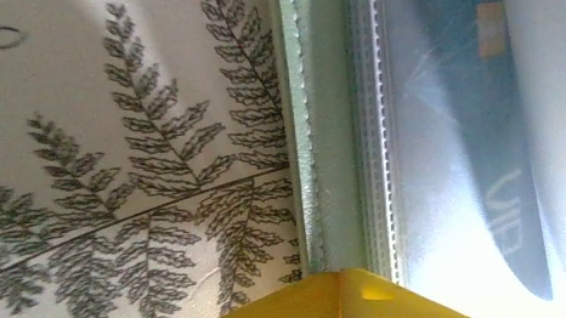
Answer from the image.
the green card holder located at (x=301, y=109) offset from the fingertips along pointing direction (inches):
0.5
